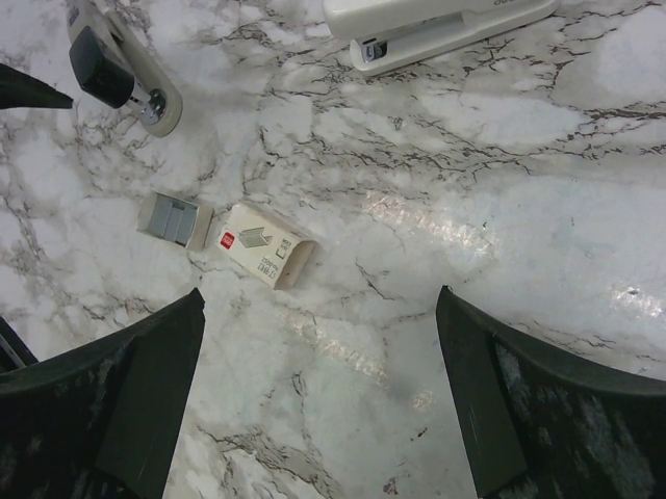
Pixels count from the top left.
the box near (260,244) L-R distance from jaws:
left 0.035 metres
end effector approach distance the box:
0.070 metres
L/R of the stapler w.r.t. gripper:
left
